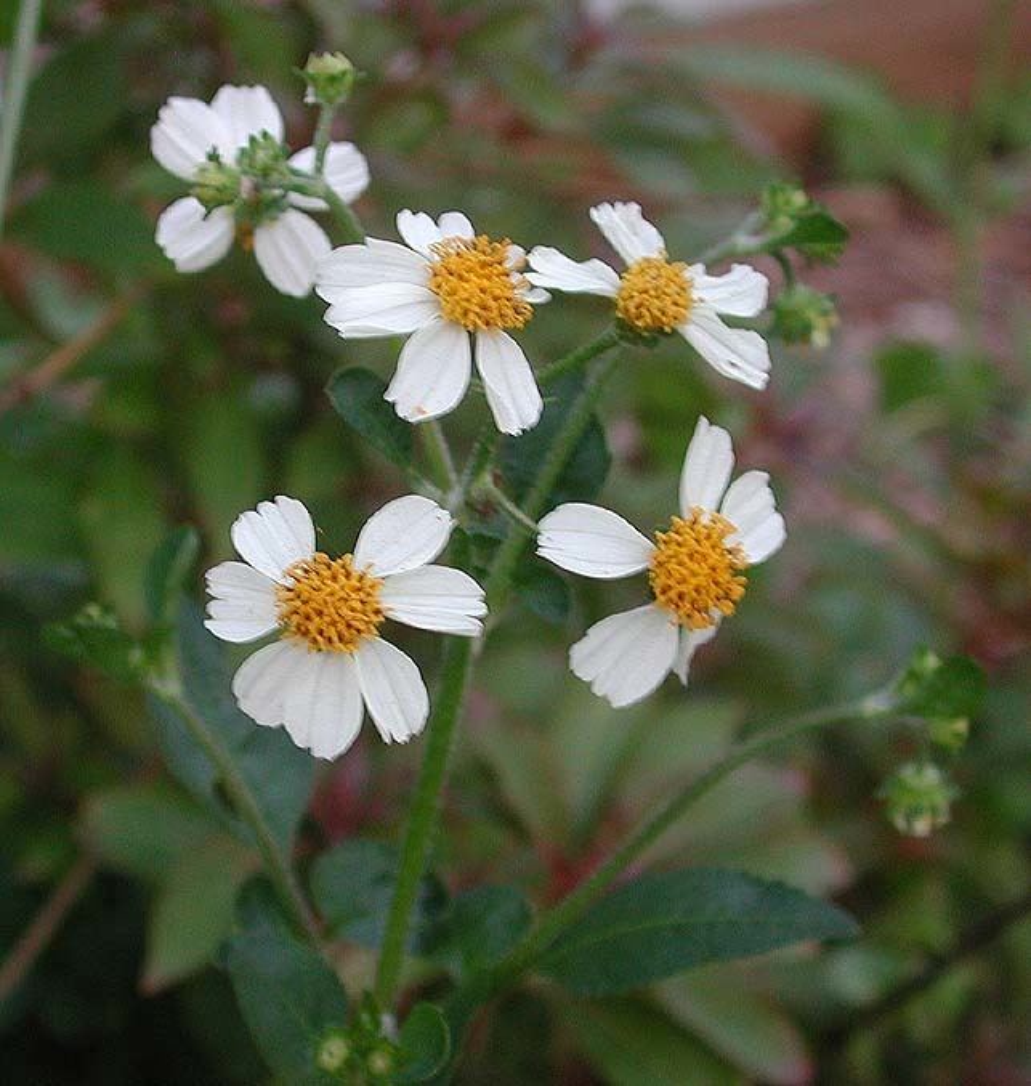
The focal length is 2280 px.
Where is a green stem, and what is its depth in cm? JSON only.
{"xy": [424, 812], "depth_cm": 23.6}
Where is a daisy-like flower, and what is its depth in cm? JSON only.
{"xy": [669, 563], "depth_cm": 22.7}
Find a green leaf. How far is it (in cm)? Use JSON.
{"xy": [683, 929], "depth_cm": 24.3}
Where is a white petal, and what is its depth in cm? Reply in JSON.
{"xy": [626, 655], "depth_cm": 22.4}
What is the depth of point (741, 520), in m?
0.232
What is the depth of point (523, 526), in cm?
22.5
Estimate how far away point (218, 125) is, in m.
0.250
